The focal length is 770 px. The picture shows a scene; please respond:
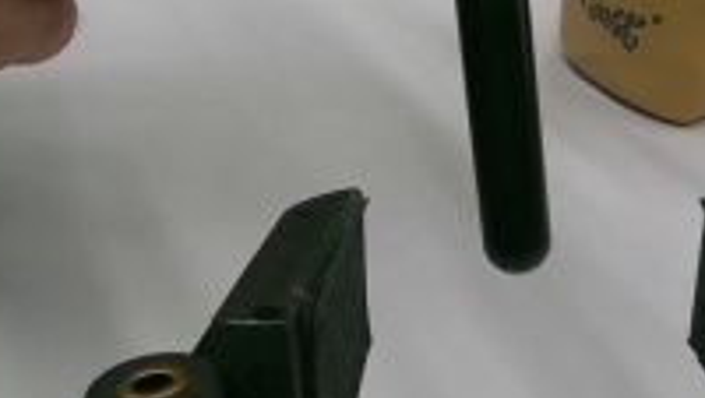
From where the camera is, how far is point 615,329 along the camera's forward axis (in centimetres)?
19.2

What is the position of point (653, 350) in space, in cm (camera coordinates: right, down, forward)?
(7.7, 3.9, 18.6)

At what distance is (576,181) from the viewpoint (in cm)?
24.2

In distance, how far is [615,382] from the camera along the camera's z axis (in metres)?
0.18

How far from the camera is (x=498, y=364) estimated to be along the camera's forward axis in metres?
0.19

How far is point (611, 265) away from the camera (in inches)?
8.30

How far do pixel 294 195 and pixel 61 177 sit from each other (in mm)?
74

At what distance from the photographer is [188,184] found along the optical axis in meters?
0.25

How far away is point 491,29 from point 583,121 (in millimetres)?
169

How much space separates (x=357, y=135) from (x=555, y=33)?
0.376 feet

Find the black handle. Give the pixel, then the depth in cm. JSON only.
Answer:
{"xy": [491, 26], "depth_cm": 11.3}

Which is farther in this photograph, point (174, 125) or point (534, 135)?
point (174, 125)

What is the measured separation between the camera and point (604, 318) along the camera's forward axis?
195 millimetres

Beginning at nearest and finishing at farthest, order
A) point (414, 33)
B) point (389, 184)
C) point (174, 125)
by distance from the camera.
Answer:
point (389, 184) → point (174, 125) → point (414, 33)

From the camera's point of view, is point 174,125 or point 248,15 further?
point 248,15

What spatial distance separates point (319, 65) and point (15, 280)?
13.8 cm

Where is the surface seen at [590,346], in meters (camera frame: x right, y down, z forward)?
(0.061, 0.038, 0.189)

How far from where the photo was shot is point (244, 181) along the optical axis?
0.820 ft
